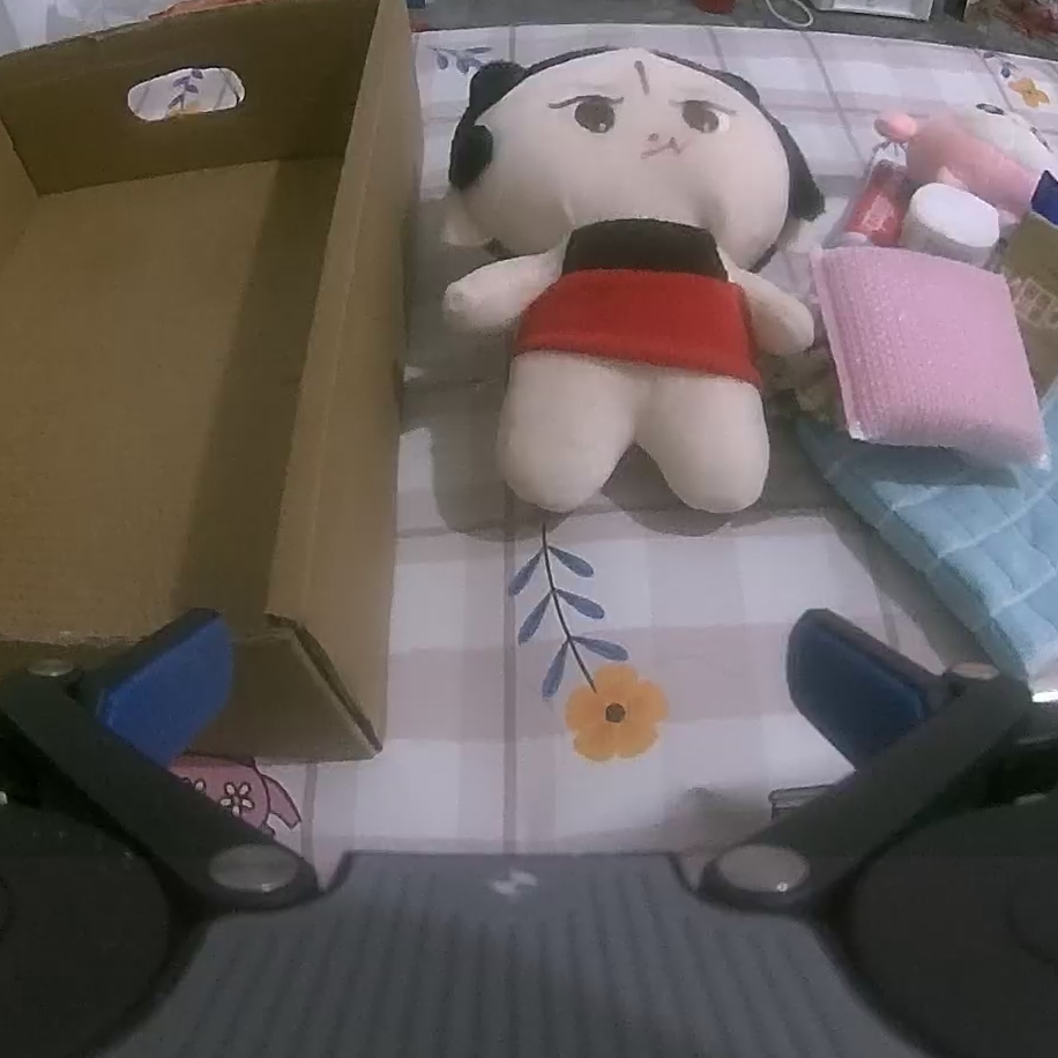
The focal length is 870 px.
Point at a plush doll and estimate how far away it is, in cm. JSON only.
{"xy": [640, 183], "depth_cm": 32.7}
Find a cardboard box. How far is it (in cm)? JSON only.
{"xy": [82, 386], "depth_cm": 40.3}
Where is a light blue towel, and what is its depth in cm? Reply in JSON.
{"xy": [1025, 553], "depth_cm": 29.9}
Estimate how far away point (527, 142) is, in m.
0.340
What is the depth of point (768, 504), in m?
0.333
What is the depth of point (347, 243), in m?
0.290
